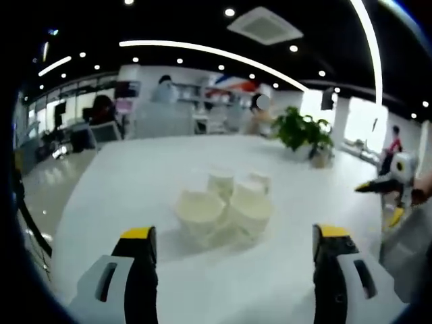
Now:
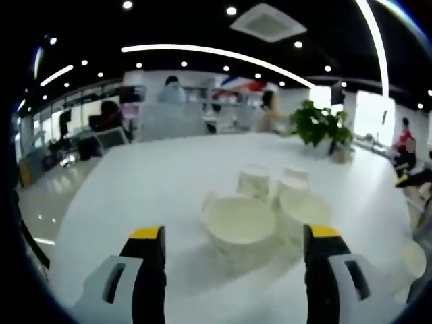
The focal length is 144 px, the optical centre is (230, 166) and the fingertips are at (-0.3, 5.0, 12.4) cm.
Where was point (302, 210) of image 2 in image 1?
[250, 208]
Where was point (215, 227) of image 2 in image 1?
[184, 214]
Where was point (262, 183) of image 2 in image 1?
[226, 184]
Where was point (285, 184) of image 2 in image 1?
[243, 186]
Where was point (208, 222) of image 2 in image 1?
[179, 210]
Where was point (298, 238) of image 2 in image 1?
[246, 229]
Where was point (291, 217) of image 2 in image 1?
[241, 213]
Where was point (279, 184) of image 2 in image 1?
[239, 185]
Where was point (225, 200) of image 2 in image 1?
[193, 194]
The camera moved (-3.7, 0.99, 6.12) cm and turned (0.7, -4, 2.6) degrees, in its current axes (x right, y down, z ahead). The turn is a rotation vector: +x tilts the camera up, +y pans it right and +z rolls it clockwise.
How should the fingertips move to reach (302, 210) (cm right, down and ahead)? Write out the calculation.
Same point in image 1: (250, 208)
Lens distortion: too large to triangulate
Estimated depth ≈ 15.8 cm
Right of the camera ≈ 8.9 cm
Down from the camera ≈ 5.5 cm
Offset = (right, down, depth) - fingertips = (8.9, 5.5, 15.8) - (-0.3, 5.0, 12.4) = (9.2, 0.5, 3.4) cm
Between the fingers? no
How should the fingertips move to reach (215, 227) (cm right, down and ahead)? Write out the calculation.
Same point in image 1: (184, 214)
Lens distortion: too large to triangulate
Estimated depth ≈ 13.3 cm
Right of the camera ≈ -1.5 cm
Down from the camera ≈ 6.0 cm
Offset = (right, down, depth) - fingertips = (-1.5, 6.0, 13.3) - (-0.3, 5.0, 12.4) = (-1.2, 1.0, 0.9) cm
Between the fingers? maybe
